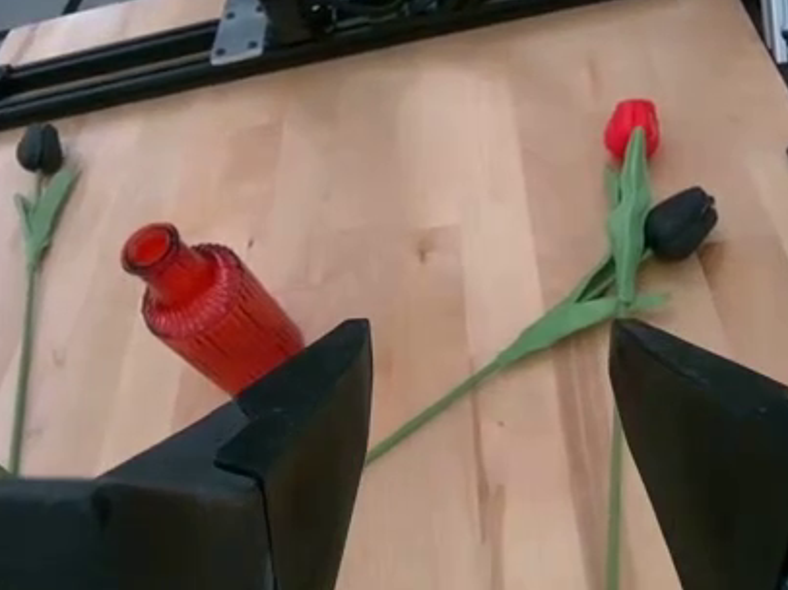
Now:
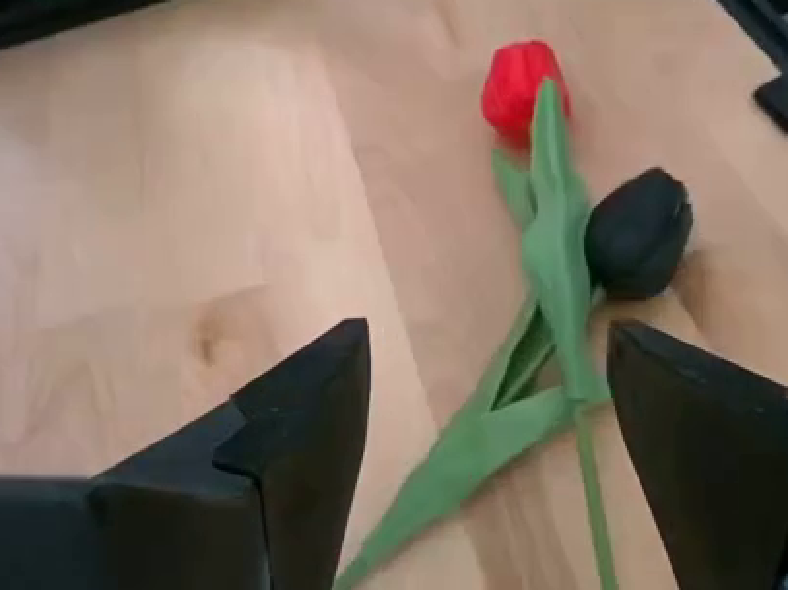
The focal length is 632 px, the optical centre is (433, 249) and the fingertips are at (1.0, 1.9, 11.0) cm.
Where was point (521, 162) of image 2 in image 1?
[617, 173]
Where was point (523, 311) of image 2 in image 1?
[603, 256]
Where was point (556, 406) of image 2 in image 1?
[610, 305]
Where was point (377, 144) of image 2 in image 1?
[534, 149]
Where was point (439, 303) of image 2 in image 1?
[557, 247]
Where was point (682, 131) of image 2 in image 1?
[732, 165]
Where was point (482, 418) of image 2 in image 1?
[569, 306]
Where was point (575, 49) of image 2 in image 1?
[674, 103]
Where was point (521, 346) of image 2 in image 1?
[597, 275]
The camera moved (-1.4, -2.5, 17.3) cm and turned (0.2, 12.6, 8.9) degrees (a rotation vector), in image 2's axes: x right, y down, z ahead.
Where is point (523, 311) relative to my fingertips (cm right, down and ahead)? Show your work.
In image 1: (603, 256)
Lens distortion: small
With the camera's turn undone = (603, 256) rotated by (-0.2, -12.6, -8.9) degrees = (460, 243)
Disparity in y = 243 - 311 = -68 px
Pixels from centre = 243 - 249 = -6 px
Depth = (focal length · move down - pixels from centre · move ahead) / disparity = (632 · (-2.5) - (-6) · 17.3) / (-68) = (-1580 - (-103.8)) / (-68) = -1476.2 / (-68) = 21.7 cm
Right of the camera = (x - centre x) · depth / focal length = (523 - 433) · 21.7 / 632 = 3.1 cm
Down from the camera = (y - centre y) · depth / focal length = (311 - 249) · 21.7 / 632 = 2.1 cm
From the fingertips = (right, down, depth) - fingertips = (3.1, 2.1, 21.7) - (1.0, 1.9, 11.0) = (2.1, 0.2, 10.7) cm
Between the fingers? no
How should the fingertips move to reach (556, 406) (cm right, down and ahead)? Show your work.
In image 1: (610, 305)
Lens distortion: small
With the camera's turn undone = (610, 305) rotated by (-0.2, -12.6, -8.9) degrees = (474, 289)
Disparity in y = 289 - 406 = -117 px
Pixels from centre = 289 - 249 = 40 px
Depth = (focal length · move down - pixels from centre · move ahead) / disparity = (632 · (-2.5) - 40 · 17.3) / (-117) = (-1580 - 692) / (-117) = -2272 / (-117) = 19.4 cm
Right of the camera = (x - centre x) · depth / focal length = (556 - 433) · 19.4 / 632 = 3.8 cm
Down from the camera = (y - centre y) · depth / focal length = (406 - 249) · 19.4 / 632 = 4.8 cm
From the fingertips = (right, down, depth) - fingertips = (3.8, 4.8, 19.4) - (1.0, 1.9, 11.0) = (2.8, 2.9, 8.4) cm
Between the fingers? no
